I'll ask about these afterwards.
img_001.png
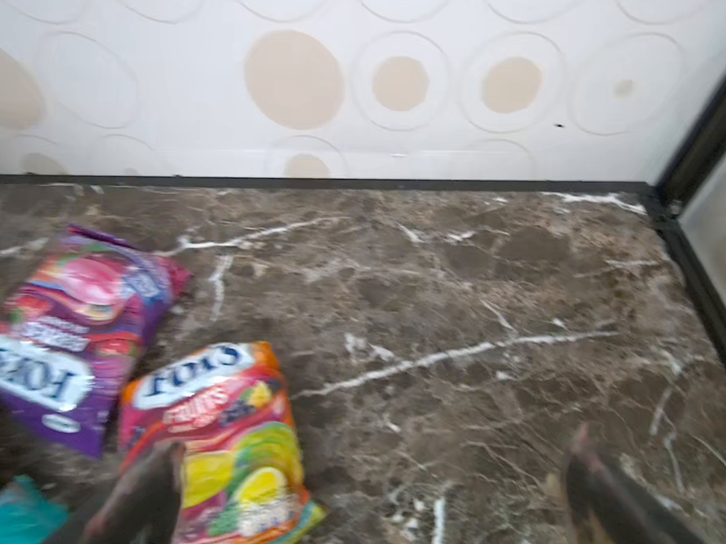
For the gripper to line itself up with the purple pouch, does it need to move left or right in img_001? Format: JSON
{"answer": "left"}
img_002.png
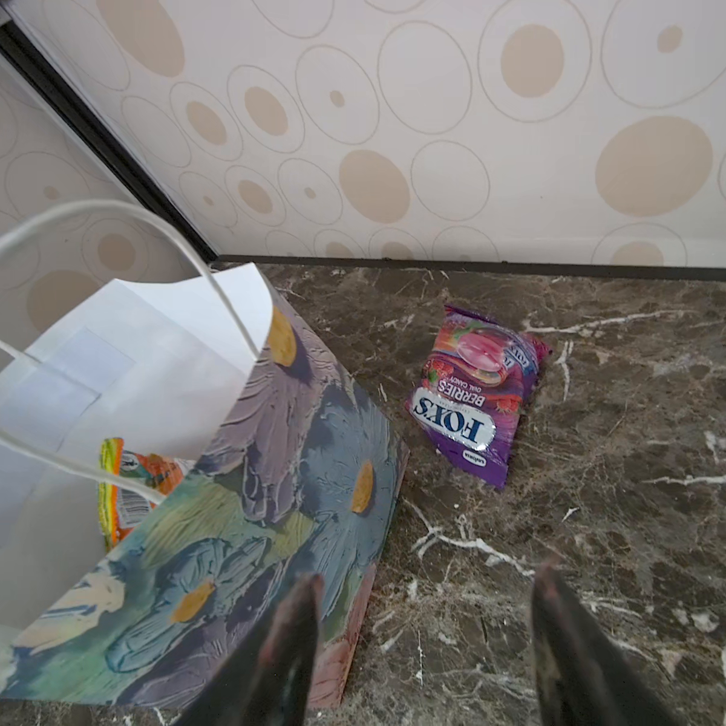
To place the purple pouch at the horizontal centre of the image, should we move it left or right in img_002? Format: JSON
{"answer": "left"}
